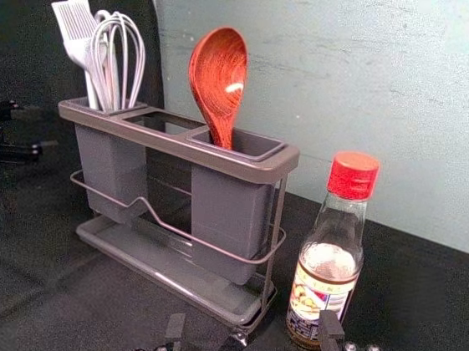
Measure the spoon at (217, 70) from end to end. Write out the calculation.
Actual size ≈ 7.0 cm
Opposite edges: (207, 123), (226, 28)
Size in pixels = √((226 − 207)² + (123 − 28)²) = 97 px
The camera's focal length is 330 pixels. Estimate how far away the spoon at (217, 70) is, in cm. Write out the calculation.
Distance = focal length × actual size / size in pixels = 330 × 7.0 / 97 = 23.8 cm
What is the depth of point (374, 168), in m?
0.205
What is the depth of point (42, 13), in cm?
73.4
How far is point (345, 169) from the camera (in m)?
0.207
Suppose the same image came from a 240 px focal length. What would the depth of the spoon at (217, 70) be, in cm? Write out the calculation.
Distance = focal length × actual size / size in pixels = 240 × 7.0 / 97 = 17.3 cm
